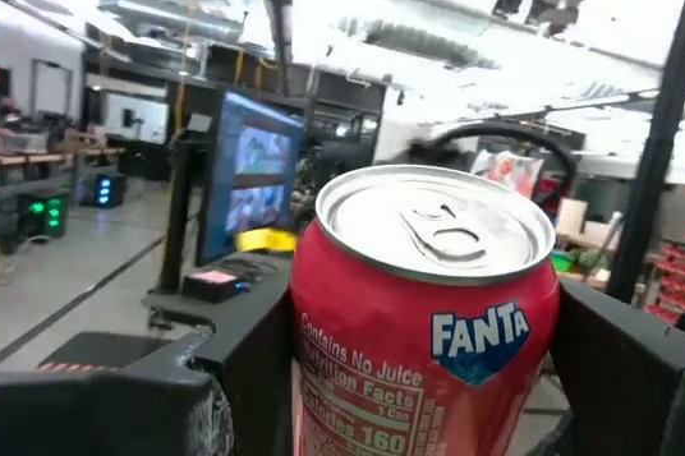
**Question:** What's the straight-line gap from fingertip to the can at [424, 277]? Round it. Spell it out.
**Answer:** Four centimetres.

